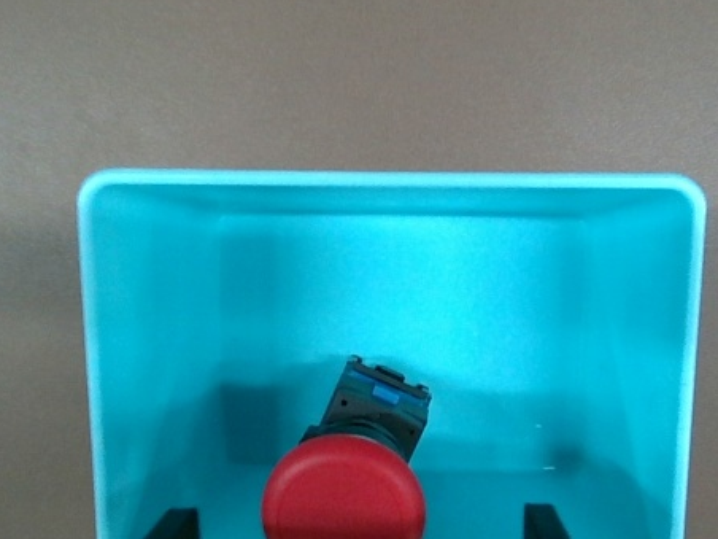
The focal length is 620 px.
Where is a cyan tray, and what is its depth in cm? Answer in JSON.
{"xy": [143, 318], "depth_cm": 16.2}
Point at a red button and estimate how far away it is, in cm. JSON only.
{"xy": [343, 512], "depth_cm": 13.9}
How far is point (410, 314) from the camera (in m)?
0.212
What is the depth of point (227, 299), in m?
0.212
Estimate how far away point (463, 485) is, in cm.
20.7
